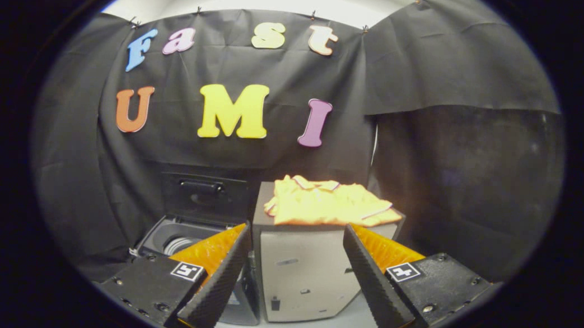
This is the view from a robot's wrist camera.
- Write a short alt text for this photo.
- A fisheye view from a two-fingered gripper facing a boxy cabinet with yellow-orange cloth on top, in front of black drapes decorated with colourful letters.
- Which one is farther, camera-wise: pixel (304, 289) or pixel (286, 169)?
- pixel (286, 169)
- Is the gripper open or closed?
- Open
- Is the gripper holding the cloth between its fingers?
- No, it isn't.
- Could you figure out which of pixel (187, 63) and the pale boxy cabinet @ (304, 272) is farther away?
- pixel (187, 63)
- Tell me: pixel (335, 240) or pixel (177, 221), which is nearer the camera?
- pixel (335, 240)
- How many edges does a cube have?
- A cube has twelve edges.
